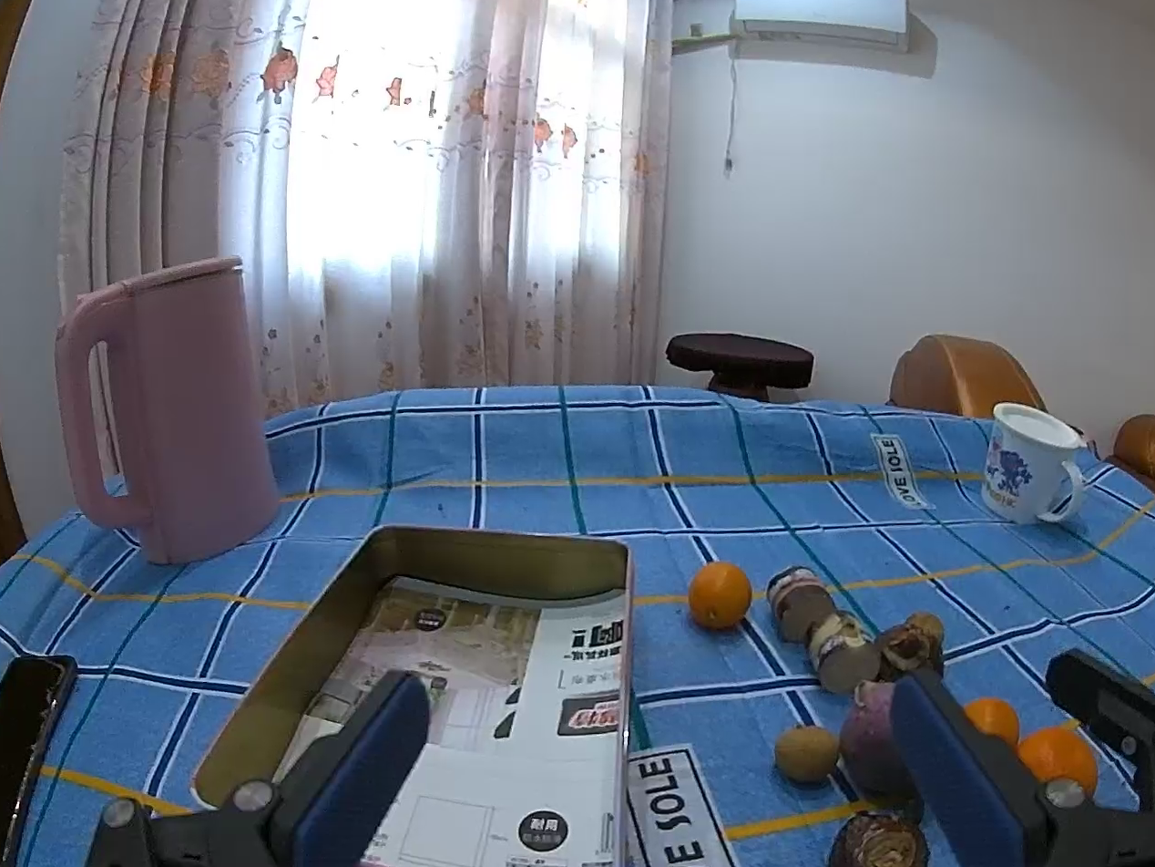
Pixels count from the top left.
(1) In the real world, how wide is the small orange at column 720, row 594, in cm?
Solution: 3.6
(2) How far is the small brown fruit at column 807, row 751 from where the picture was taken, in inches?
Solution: 8.1
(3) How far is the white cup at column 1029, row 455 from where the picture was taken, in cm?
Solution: 43.1
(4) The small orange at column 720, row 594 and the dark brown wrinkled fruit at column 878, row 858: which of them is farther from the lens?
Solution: small orange
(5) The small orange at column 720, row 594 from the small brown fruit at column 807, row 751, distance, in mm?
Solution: 109
